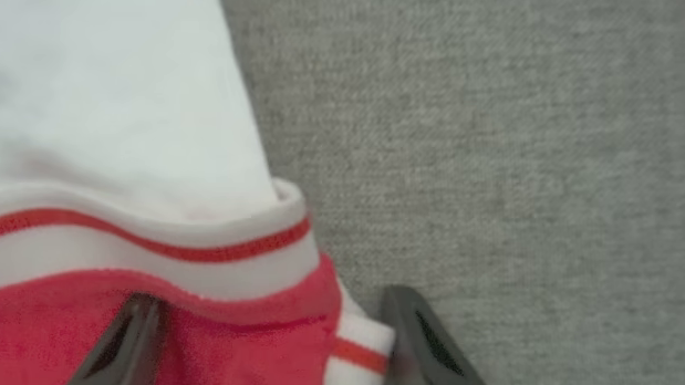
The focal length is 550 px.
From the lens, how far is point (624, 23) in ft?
0.363

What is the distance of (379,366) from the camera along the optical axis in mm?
89

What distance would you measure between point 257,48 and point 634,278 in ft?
0.252

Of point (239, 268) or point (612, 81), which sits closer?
point (239, 268)

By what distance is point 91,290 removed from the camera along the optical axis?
0.301 ft

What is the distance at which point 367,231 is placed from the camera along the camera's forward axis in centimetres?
9.8

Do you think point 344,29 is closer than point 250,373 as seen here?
No

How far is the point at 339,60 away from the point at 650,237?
61 mm

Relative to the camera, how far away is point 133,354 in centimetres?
8.1

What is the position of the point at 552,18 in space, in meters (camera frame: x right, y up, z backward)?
(0.037, 0.031, -0.110)

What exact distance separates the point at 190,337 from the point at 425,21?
0.072m

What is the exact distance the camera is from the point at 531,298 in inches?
3.80

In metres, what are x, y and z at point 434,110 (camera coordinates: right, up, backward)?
(0.016, 0.014, -0.105)

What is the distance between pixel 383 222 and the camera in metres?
0.099

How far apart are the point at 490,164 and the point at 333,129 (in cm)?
2.8

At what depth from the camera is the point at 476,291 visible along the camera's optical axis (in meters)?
0.096

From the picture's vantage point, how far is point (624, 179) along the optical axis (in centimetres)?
10.2

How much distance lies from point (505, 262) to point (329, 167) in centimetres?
3.4

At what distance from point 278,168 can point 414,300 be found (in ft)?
0.109

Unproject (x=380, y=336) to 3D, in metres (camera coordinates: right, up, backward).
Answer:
(0.006, -0.023, -0.089)
